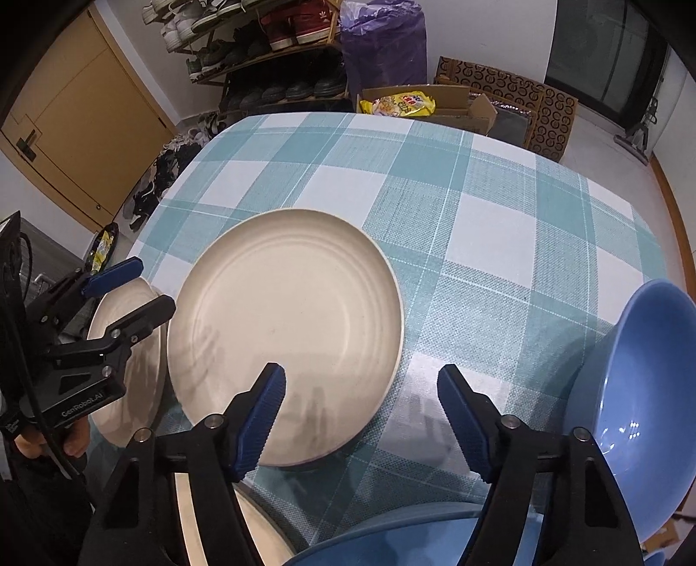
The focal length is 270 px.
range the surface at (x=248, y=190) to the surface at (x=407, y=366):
24.9 cm
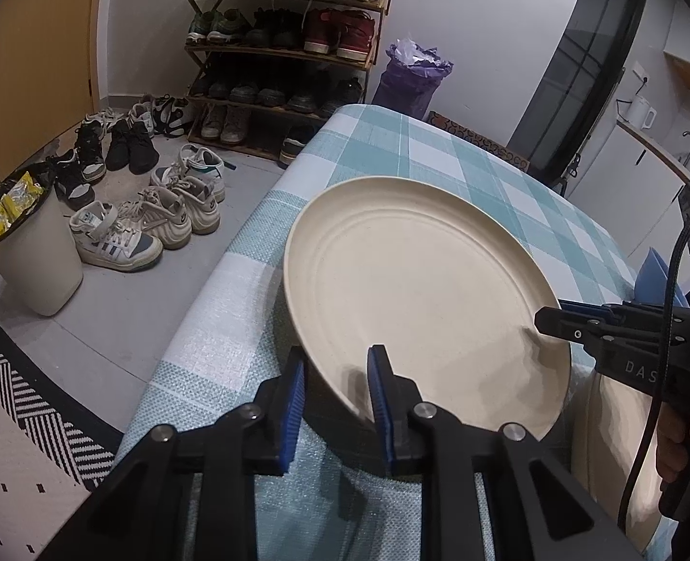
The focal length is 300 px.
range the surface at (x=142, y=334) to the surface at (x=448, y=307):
63.3 cm
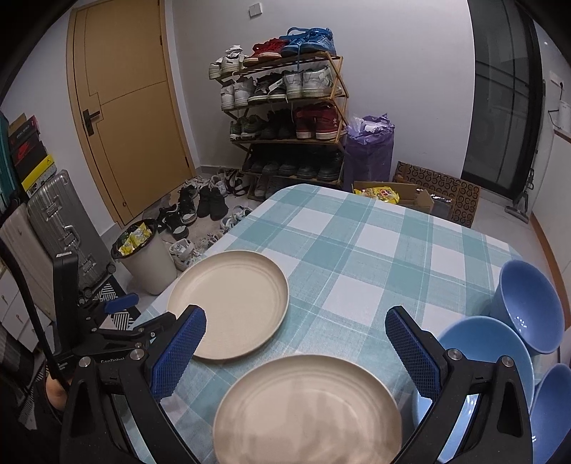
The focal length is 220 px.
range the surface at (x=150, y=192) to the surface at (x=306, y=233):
177.4 cm
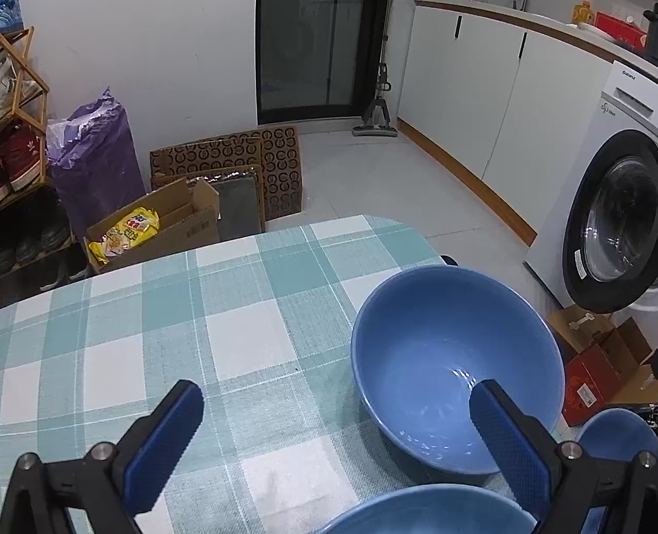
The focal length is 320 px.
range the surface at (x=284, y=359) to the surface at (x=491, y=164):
130.6 cm
